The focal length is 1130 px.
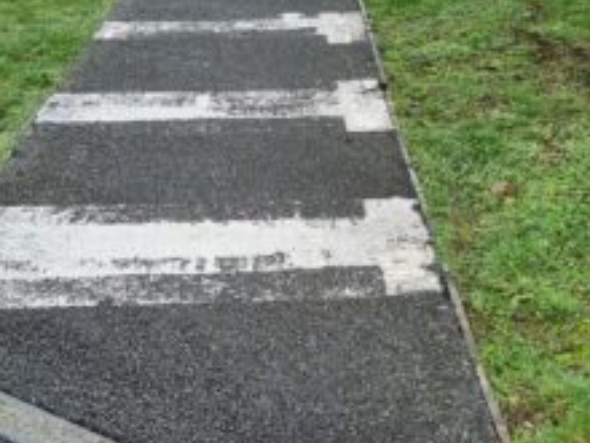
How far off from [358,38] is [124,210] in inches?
130

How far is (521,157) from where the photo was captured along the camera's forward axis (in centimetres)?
580

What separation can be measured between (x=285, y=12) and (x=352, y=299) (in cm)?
483

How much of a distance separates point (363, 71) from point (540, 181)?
7.11 ft

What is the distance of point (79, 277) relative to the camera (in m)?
4.67

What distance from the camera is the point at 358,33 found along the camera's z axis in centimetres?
824

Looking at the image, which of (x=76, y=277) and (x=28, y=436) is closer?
(x=28, y=436)

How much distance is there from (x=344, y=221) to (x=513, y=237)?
0.77 metres

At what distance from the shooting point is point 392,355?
405 centimetres

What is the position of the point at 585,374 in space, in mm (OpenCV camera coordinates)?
(1005, 529, 3868)

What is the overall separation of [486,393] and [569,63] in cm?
399

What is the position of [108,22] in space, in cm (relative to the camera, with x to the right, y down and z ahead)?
(-141, -150, 864)

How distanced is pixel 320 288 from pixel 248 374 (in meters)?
0.72

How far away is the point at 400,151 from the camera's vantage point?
5.98m

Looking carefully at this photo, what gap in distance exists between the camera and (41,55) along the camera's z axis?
783 centimetres

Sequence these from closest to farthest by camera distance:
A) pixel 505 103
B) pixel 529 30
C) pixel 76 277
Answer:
pixel 76 277, pixel 505 103, pixel 529 30

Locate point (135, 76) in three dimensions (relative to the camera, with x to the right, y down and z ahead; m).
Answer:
(-1.04, -0.93, 7.37)

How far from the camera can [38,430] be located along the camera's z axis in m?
3.63

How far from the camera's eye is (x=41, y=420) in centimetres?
369

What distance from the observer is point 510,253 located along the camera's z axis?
4778 mm

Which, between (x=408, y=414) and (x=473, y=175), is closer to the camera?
(x=408, y=414)

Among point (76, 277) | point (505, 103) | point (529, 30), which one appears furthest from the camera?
point (529, 30)

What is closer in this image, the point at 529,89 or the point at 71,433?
the point at 71,433
